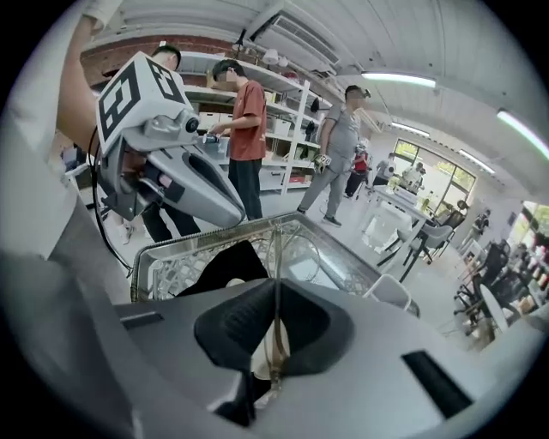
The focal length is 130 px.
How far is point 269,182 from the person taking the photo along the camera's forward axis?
2085 mm

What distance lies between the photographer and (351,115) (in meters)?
1.020

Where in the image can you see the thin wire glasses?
[274, 249]

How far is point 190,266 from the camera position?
282 mm

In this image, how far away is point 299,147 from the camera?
2.143m

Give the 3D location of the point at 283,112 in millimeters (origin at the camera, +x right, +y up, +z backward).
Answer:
(74, 1660, -1744)

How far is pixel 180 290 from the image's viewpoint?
225 millimetres

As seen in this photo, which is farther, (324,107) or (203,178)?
(324,107)

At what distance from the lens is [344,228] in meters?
1.863

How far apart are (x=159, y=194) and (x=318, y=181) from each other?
1.449 metres

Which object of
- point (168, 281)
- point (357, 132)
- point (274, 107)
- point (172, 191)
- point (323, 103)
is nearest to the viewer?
point (172, 191)

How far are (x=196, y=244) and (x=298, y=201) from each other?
2.068m

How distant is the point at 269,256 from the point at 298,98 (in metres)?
2.872

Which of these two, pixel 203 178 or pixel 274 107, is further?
pixel 274 107

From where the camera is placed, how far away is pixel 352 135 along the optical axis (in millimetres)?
1086

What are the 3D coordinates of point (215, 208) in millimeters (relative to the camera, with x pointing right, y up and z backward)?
(-59, 6, -112)

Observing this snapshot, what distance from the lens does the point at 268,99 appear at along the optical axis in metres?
1.489

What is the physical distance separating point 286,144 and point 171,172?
283.6 cm
